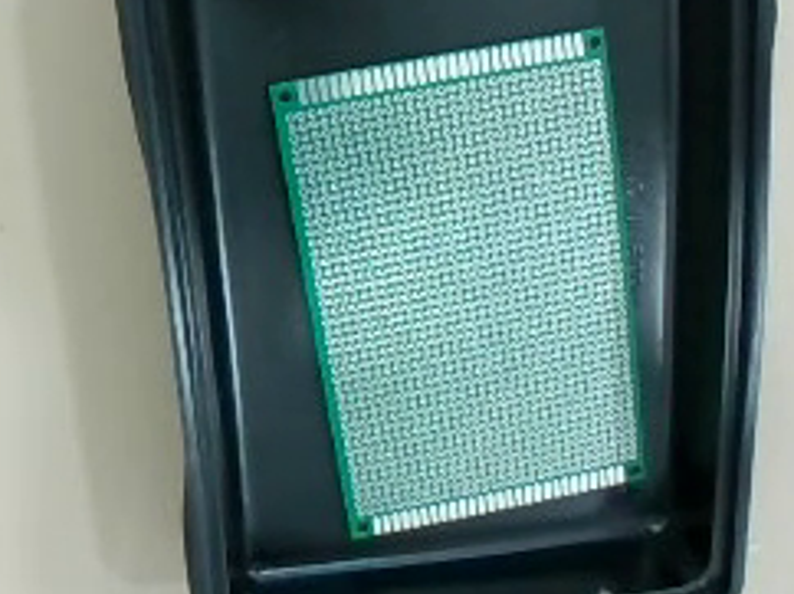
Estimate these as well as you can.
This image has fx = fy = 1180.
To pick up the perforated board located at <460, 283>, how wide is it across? 8 cm.
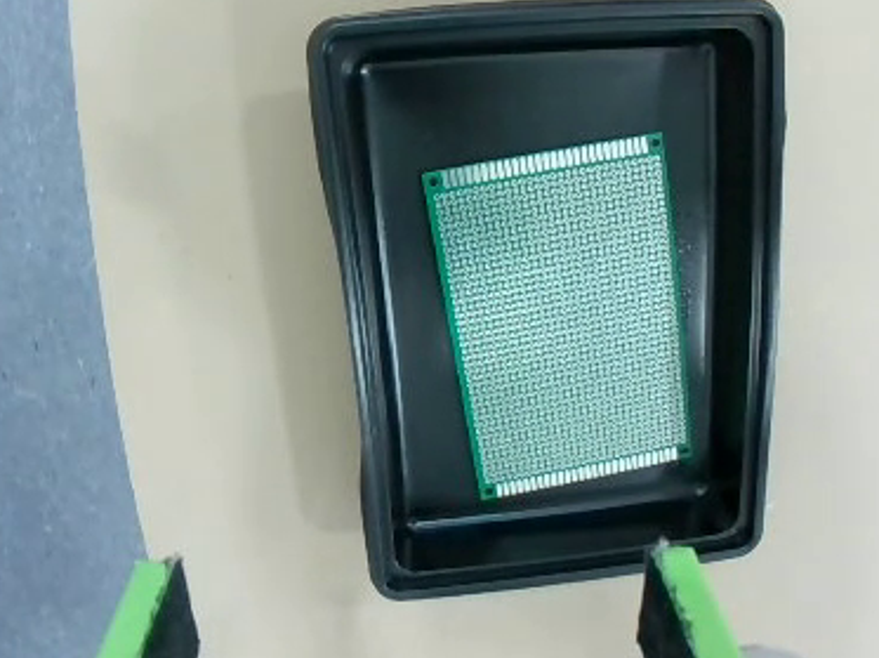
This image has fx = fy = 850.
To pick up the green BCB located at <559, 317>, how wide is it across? 8 cm.
